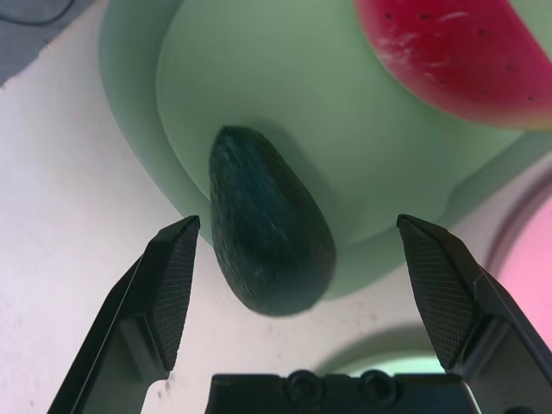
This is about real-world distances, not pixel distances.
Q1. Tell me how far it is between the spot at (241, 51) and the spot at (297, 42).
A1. Roughly 29 mm

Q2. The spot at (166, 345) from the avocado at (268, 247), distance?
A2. Roughly 60 mm

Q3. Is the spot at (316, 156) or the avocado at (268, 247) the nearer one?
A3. The avocado at (268, 247)

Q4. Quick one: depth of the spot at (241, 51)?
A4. Roughly 174 mm

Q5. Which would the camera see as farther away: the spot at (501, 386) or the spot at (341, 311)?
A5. The spot at (341, 311)

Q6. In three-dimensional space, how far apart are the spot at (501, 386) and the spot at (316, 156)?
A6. Roughly 135 mm

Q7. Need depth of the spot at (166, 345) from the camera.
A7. Roughly 89 mm

